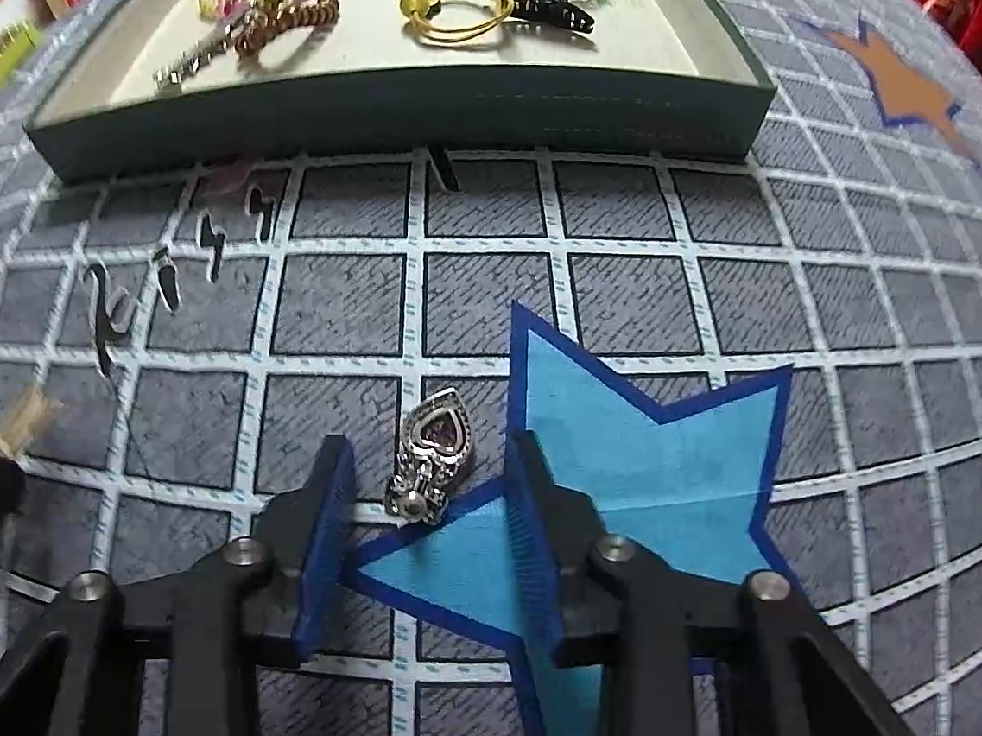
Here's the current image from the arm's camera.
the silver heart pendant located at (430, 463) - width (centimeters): 1.8
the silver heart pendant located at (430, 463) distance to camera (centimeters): 12.4
